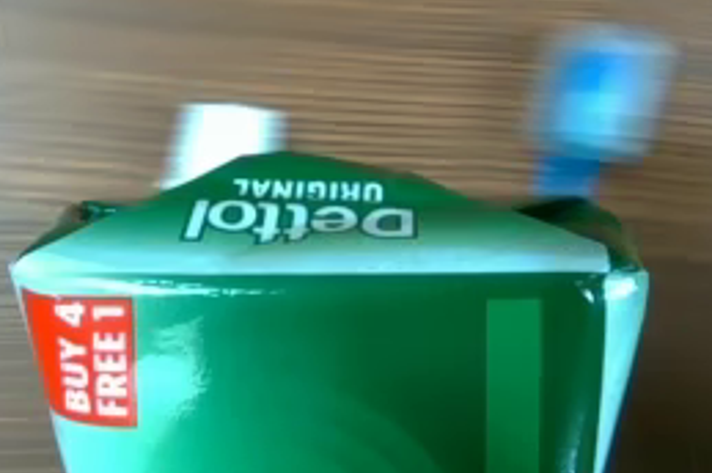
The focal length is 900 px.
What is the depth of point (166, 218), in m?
0.07
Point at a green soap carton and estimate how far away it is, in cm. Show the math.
Pixel: (331, 339)
Edges: (56, 430), (611, 430)
Apparent span = 611 − 56 = 555 px
Real span ≈ 4.3 cm
Distance from the camera = focal length × real span ÷ apparent span = 900 × 4.3 ÷ 555 = 7.0 cm
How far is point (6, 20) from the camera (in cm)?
22.9
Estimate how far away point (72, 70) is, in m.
0.23
